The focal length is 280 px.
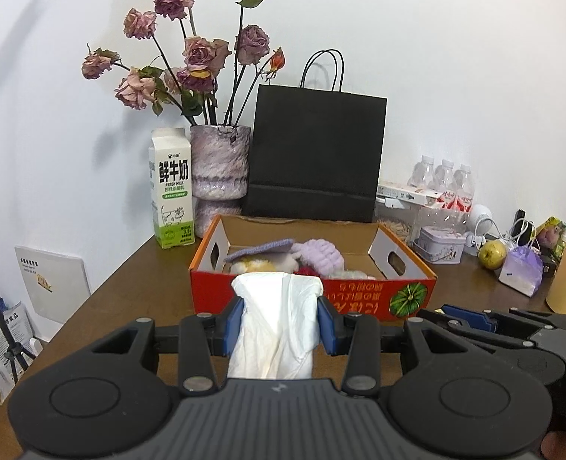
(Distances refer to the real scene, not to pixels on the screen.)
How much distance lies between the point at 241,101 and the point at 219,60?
0.20 m

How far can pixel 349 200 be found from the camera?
0.54m

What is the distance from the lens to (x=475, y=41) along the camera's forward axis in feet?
1.61

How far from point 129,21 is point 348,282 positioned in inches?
22.31

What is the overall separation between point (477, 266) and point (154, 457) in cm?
71.6

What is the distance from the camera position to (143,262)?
46.4 centimetres

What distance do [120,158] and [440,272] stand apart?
0.82 m

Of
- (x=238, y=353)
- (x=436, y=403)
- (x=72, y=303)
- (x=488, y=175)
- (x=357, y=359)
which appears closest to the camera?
(x=436, y=403)

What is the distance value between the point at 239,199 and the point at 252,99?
0.23 meters

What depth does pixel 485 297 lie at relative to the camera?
1.385 feet

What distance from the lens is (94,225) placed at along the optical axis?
693mm

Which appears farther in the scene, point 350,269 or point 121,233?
point 121,233

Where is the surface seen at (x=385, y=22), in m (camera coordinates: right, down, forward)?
(0.251, -0.504, 0.503)

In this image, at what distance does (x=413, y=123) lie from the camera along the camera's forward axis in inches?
23.23

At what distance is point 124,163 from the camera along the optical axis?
0.63 meters

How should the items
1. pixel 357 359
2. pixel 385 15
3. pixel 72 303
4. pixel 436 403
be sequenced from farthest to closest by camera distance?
pixel 72 303 > pixel 385 15 > pixel 357 359 > pixel 436 403

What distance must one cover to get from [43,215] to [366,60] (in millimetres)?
1072

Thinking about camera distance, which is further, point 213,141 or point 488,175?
point 488,175

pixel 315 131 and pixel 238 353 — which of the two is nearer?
pixel 238 353

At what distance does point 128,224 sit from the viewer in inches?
27.15

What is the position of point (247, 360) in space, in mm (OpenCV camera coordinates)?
(-17, 61, 120)

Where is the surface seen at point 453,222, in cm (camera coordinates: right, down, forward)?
(43.6, -2.1, 61.7)

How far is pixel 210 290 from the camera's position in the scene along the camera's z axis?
321mm
